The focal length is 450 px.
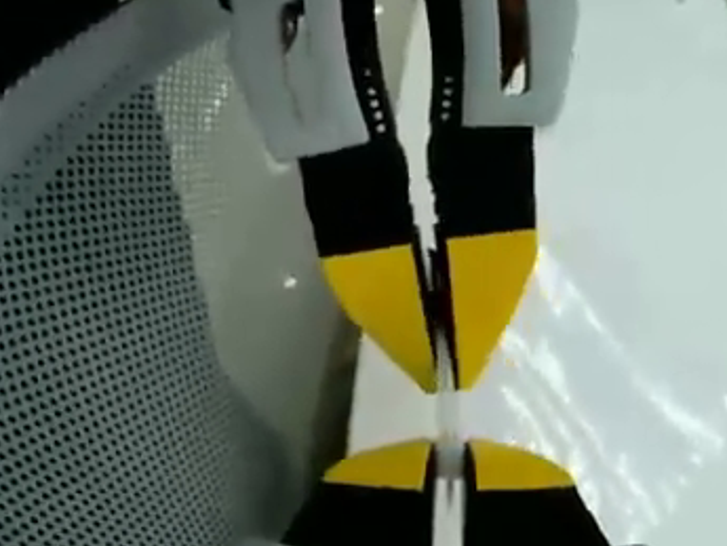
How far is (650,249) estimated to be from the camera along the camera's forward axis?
26.3 centimetres

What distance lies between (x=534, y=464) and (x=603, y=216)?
0.798ft

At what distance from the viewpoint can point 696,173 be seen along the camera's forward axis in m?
0.32

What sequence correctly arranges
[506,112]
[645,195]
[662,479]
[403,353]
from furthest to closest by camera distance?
[645,195] > [662,479] > [403,353] > [506,112]

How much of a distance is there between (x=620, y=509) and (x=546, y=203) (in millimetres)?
199

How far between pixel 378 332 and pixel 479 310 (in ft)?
0.08

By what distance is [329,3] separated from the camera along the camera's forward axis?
0.08 meters

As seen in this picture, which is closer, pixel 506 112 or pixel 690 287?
pixel 506 112

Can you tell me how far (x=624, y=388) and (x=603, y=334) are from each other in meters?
0.04

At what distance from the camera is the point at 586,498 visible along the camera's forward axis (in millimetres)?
176

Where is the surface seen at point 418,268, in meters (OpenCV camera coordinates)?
(0.012, -0.001, 0.101)

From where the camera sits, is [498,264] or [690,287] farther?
[690,287]

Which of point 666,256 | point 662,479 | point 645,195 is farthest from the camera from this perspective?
point 645,195

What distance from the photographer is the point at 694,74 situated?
444mm

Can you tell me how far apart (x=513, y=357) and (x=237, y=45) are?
19.2 cm

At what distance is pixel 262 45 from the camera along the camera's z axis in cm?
8.5

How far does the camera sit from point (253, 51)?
0.282 feet

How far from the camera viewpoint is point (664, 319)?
0.759 feet

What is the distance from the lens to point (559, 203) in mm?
279

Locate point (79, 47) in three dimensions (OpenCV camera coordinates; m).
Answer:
(-0.112, -0.078, 0.127)

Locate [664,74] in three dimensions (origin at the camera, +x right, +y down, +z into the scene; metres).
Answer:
(0.372, -0.245, 0.423)

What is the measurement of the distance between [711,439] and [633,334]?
0.08 meters

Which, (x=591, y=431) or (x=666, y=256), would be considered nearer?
(x=591, y=431)
